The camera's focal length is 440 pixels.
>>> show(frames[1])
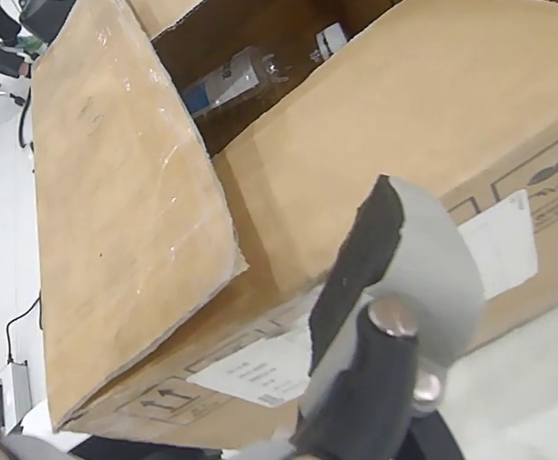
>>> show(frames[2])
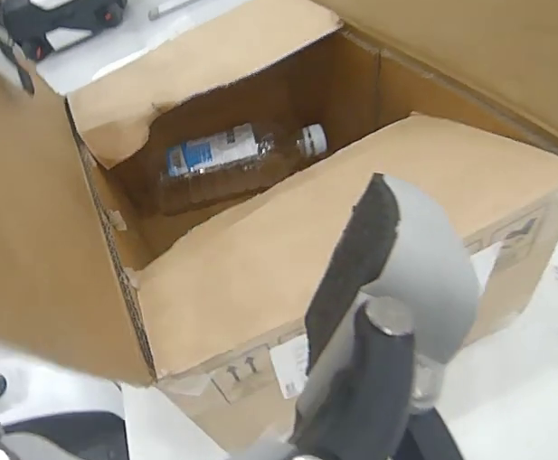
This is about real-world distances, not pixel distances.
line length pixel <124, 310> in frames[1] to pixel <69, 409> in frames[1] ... 4 centimetres
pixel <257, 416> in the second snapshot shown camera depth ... 27 centimetres
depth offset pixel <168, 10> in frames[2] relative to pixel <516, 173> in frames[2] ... 178 centimetres
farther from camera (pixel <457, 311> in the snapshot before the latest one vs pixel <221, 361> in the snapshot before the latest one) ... pixel <221, 361> in the snapshot before the latest one
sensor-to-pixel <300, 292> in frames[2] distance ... 22 centimetres
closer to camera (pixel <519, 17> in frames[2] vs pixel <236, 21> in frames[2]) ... pixel <519, 17> in frames[2]
